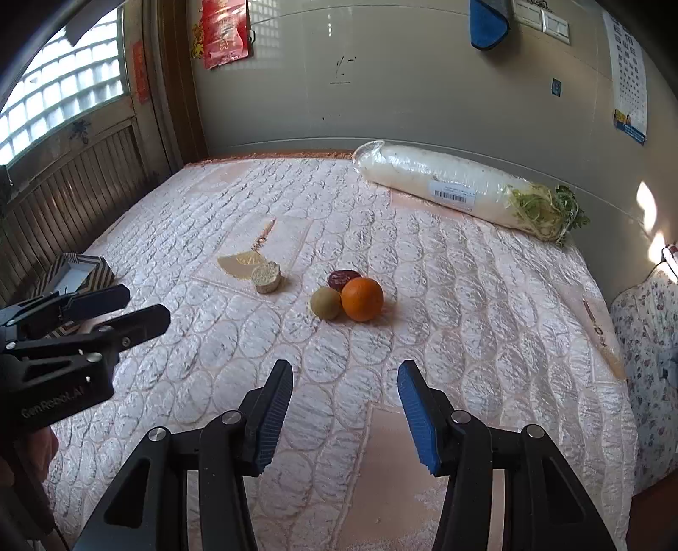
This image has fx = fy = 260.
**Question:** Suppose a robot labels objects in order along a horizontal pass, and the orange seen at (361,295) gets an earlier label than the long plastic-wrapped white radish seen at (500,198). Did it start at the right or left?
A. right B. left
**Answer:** B. left

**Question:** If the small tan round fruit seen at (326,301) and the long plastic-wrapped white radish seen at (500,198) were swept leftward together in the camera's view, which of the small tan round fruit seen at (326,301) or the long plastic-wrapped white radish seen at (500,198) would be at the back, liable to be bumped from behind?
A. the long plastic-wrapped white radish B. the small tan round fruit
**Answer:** A. the long plastic-wrapped white radish

